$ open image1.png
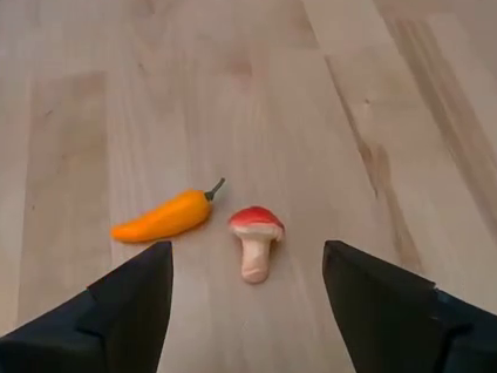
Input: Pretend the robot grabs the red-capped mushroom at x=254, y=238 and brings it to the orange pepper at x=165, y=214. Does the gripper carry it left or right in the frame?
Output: Left
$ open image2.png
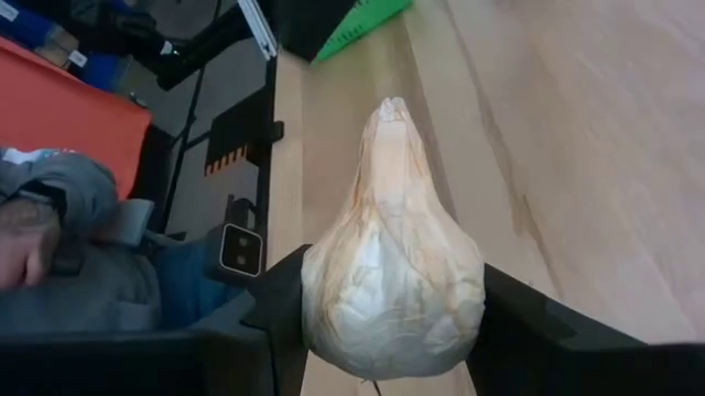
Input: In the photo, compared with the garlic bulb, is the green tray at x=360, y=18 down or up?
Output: Up
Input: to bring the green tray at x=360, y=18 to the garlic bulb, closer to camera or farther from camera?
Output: Closer
